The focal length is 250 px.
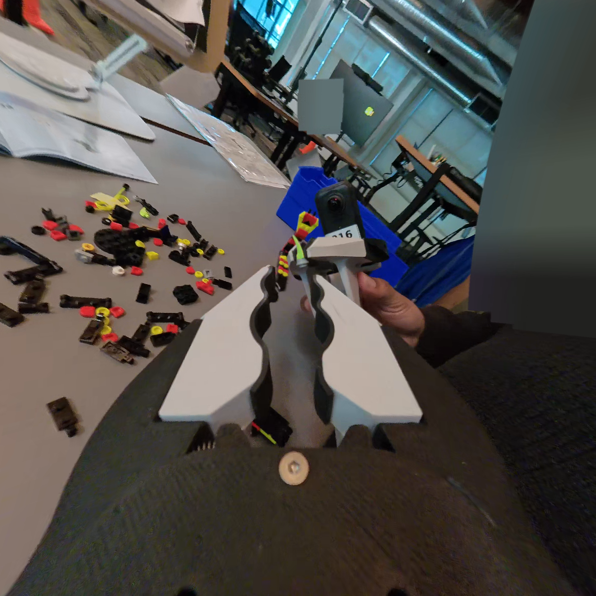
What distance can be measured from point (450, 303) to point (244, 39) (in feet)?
9.414

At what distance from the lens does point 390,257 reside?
48.3 cm

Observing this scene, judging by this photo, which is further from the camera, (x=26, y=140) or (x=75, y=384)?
(x=26, y=140)

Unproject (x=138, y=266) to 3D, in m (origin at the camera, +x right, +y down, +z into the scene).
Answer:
(-0.148, -0.029, 0.232)

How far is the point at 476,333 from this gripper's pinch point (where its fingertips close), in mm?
275

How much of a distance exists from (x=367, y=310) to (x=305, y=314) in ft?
0.341

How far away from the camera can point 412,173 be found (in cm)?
172.4

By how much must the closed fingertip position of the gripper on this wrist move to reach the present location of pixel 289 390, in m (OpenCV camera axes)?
(-0.008, 0.105, 0.092)

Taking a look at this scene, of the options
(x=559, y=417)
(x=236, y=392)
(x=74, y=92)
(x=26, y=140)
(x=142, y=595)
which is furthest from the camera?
(x=74, y=92)

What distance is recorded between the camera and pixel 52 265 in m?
0.182

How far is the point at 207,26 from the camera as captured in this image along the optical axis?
0.340 m

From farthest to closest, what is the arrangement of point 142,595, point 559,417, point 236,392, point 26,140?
point 26,140, point 559,417, point 236,392, point 142,595

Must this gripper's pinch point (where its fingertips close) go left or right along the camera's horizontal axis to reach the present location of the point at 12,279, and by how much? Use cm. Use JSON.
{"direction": "left", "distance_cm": 18.4}

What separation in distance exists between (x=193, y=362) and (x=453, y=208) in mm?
2392

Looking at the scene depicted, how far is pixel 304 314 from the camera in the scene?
0.346 metres

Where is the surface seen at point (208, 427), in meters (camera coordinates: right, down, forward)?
(-0.022, 0.032, 0.062)

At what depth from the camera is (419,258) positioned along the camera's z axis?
79.90 inches

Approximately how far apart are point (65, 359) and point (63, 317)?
32mm

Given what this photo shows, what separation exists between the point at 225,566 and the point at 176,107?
0.757 m

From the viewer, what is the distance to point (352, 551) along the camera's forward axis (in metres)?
0.040

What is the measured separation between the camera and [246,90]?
7.021 ft

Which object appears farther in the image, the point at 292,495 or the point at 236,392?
the point at 236,392

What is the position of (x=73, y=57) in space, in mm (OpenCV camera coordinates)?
(-377, -404, 420)

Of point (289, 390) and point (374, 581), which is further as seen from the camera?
point (289, 390)

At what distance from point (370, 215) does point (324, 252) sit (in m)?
0.548

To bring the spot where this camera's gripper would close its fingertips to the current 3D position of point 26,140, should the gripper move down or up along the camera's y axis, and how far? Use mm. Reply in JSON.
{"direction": "up", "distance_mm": 136}

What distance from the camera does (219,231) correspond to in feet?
1.160
